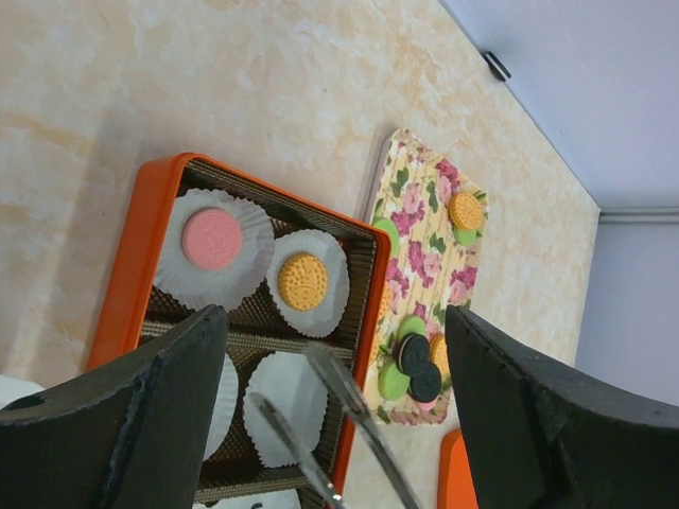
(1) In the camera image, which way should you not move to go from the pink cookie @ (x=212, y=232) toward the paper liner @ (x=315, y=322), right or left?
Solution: Left.
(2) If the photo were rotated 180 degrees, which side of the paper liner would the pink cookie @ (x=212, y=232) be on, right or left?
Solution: Right.
